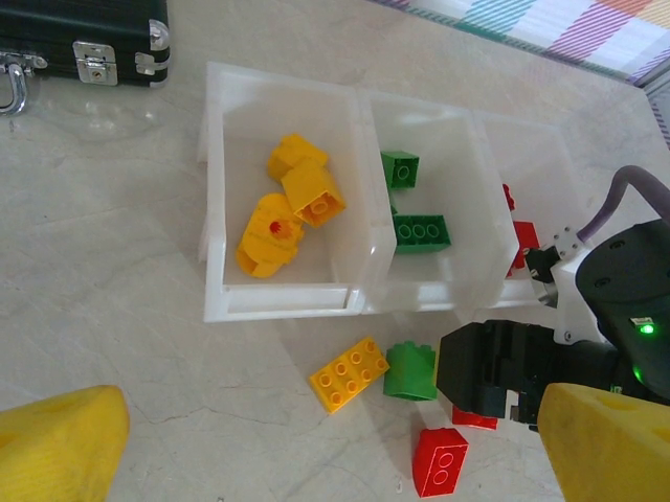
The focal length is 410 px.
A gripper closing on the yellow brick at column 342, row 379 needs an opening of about 1.2 inches.
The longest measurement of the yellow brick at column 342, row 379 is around 2.5 inches.
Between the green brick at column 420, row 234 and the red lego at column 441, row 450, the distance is 7.2 inches.
